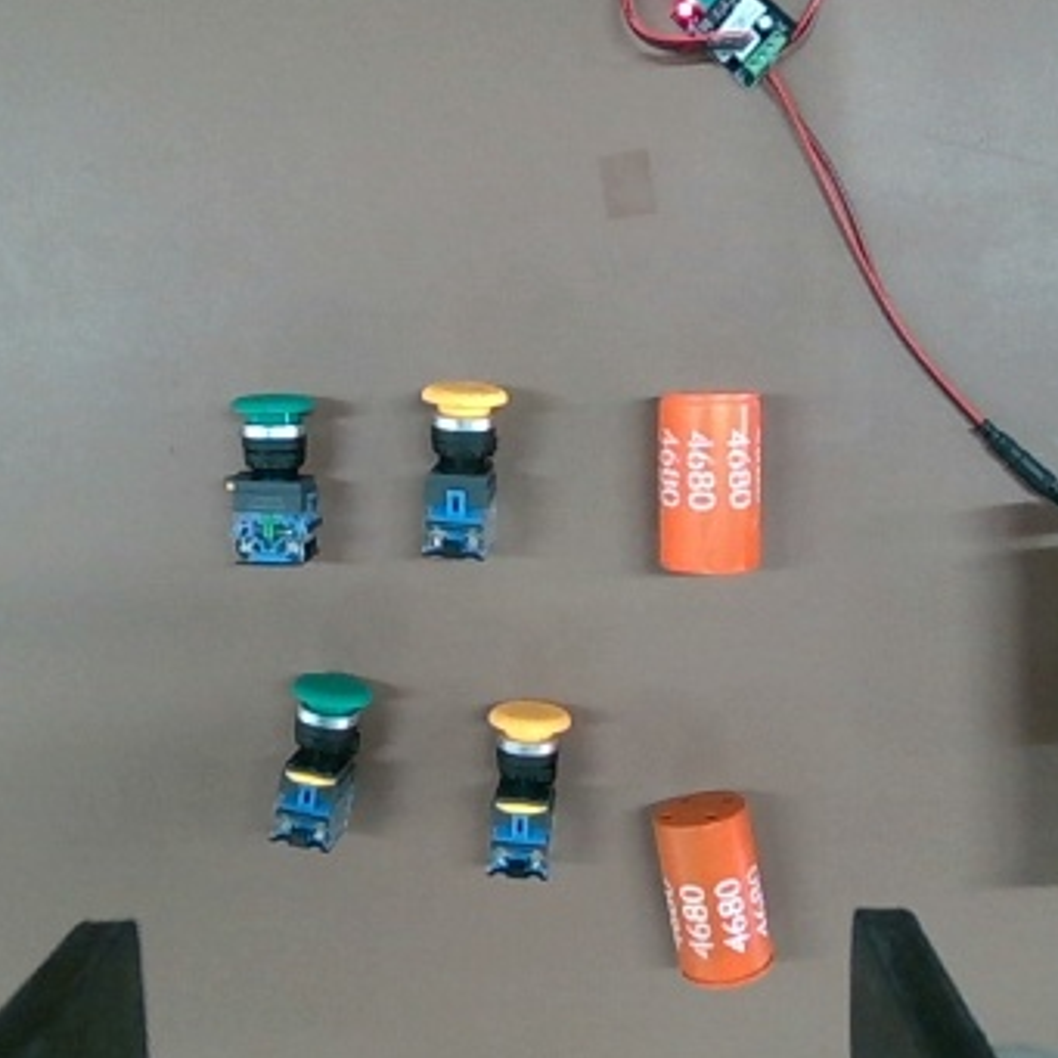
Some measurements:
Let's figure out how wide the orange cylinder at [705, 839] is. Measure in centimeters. 4.1cm
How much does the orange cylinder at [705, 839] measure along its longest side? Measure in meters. 0.086m
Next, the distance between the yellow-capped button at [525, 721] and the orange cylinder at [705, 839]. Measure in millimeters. 98mm
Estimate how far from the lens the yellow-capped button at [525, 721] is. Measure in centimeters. 56.1cm
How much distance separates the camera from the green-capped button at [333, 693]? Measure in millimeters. 567mm
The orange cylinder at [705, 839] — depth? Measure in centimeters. 54.5cm
